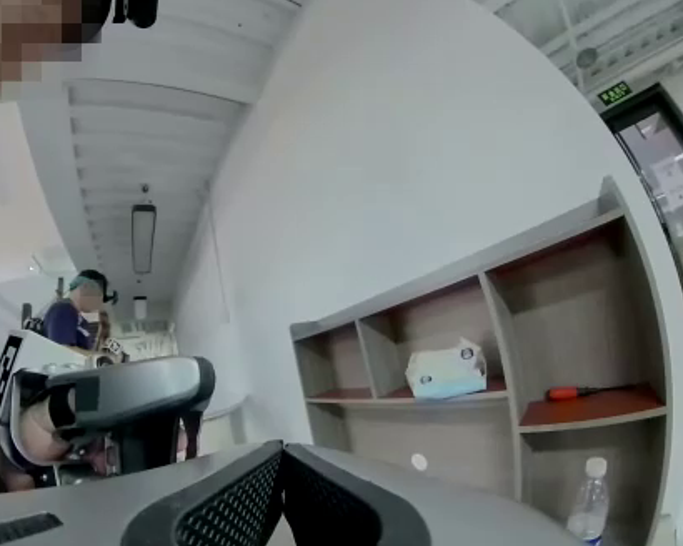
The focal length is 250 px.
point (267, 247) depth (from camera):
124 cm.
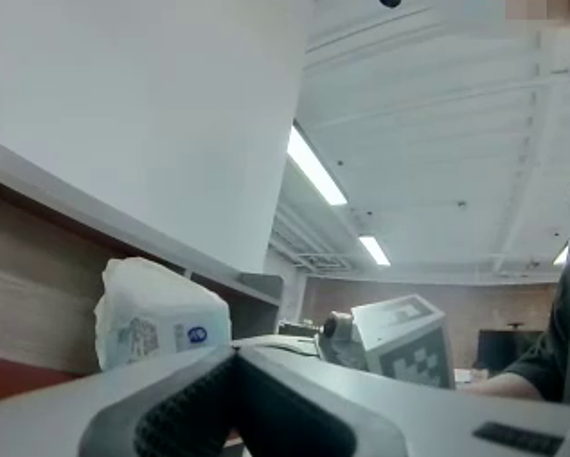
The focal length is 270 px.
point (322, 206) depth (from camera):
374 cm.
